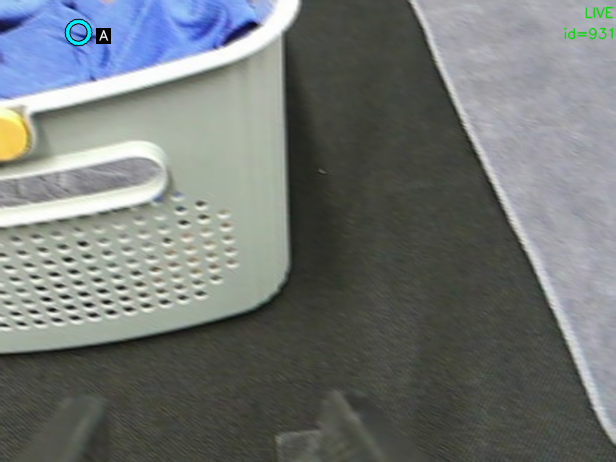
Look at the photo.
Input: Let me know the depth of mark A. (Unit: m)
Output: 0.515 meters
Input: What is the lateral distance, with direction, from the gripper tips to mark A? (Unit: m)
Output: 0.086 meters to the left
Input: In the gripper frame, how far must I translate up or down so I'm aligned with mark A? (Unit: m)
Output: 0.033 meters up
